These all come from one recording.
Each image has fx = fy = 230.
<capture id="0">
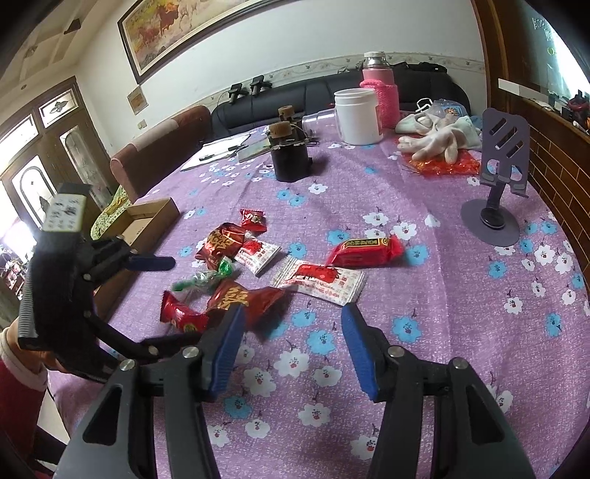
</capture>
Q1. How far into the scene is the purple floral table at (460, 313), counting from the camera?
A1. 13.6 centimeters

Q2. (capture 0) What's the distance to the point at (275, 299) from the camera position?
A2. 18.7 centimeters

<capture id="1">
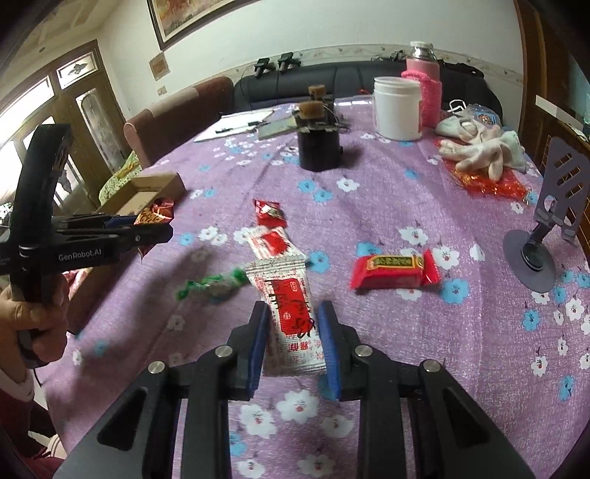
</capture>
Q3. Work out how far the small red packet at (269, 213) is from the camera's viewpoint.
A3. 23.1 centimeters

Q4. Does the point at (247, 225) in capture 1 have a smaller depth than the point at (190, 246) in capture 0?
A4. yep

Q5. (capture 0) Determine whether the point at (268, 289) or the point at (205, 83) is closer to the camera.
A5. the point at (268, 289)

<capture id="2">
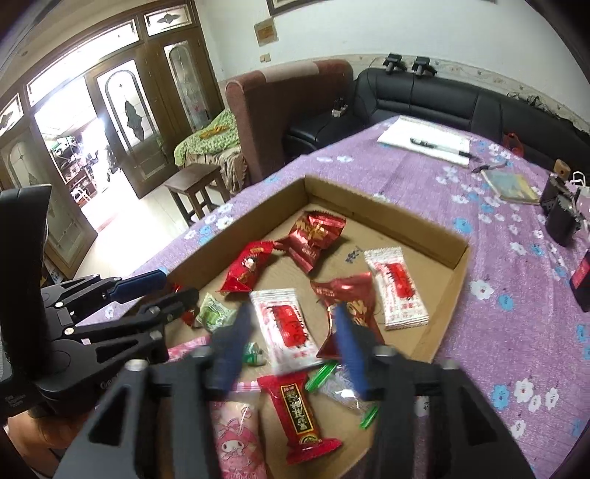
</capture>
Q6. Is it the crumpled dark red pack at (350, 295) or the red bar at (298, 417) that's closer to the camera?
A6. the red bar

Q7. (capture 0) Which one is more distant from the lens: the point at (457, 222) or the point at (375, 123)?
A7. the point at (375, 123)

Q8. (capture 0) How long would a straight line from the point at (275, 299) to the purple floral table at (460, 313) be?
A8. 15.4 centimeters

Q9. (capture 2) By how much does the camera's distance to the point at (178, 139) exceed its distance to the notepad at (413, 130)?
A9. 210.9 centimeters

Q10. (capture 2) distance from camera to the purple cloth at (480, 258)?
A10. 17.9 centimeters

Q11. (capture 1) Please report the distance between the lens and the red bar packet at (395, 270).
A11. 15.3 centimeters

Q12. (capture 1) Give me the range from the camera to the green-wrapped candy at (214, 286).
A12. 17.9 centimeters

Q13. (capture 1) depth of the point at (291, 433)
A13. 10.6 centimeters

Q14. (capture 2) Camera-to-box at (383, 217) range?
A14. 21.4 centimeters

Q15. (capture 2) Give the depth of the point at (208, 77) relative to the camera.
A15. 228.6 centimeters

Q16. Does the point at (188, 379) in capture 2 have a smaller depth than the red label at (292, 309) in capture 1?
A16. yep

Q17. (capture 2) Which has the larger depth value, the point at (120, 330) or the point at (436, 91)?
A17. the point at (436, 91)

